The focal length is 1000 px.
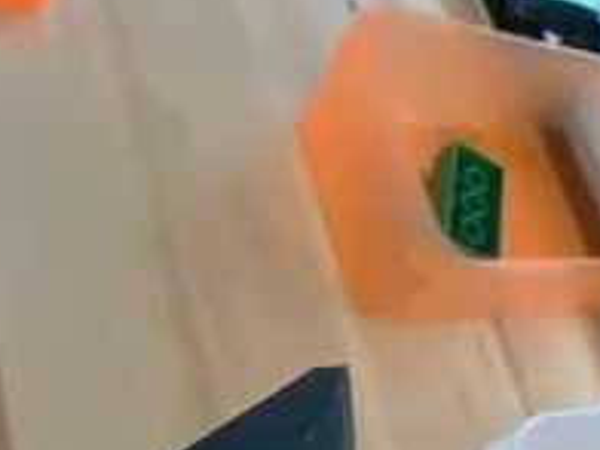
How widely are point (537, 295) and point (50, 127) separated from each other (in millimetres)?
217

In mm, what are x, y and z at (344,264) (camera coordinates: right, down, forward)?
(21, 17, 429)

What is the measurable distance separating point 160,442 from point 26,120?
0.421ft

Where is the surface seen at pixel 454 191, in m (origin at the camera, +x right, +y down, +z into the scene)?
(0.075, -0.016, 0.468)

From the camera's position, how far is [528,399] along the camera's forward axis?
0.453 metres

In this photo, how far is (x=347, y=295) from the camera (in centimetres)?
42.5

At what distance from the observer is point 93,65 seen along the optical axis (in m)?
0.418

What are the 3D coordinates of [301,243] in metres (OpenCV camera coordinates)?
(0.003, 0.008, 0.427)

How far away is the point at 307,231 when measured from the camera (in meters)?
0.433

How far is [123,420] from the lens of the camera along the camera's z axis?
346 millimetres

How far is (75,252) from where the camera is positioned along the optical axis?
0.370 m

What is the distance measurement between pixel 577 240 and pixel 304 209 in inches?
7.00

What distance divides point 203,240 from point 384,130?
3.39 inches

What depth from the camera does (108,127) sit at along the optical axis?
0.406 m

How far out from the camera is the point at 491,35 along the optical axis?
1.535 feet

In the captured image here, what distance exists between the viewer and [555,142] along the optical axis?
0.555m
